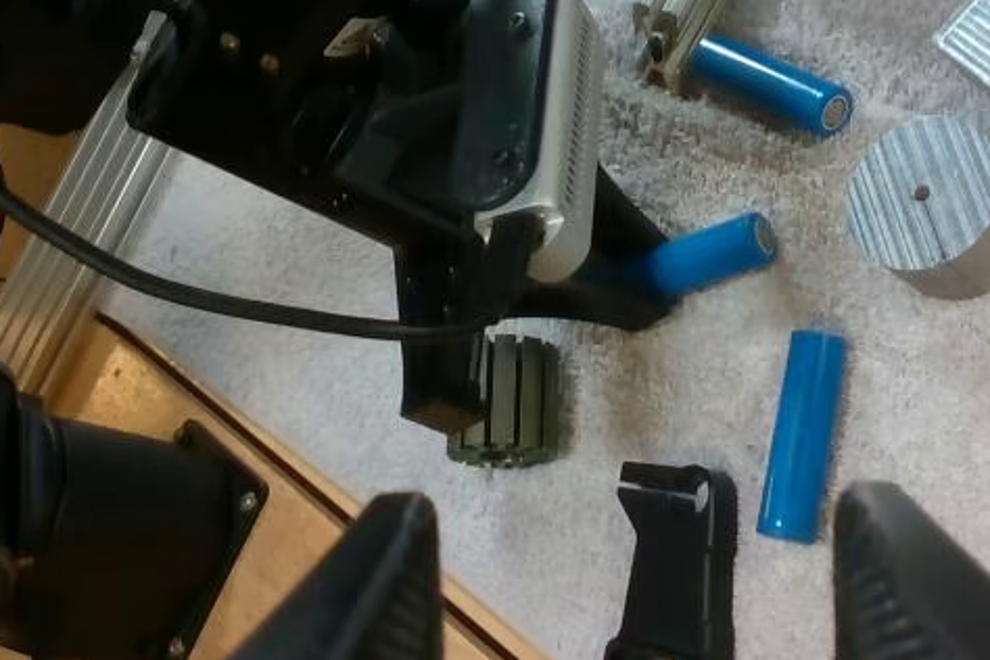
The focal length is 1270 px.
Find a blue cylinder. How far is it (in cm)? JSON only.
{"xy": [815, 370], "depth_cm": 39.7}
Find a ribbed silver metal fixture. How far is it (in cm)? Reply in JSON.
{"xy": [940, 205], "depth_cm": 37.3}
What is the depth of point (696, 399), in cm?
43.8
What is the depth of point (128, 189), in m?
0.714
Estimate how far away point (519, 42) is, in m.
0.337
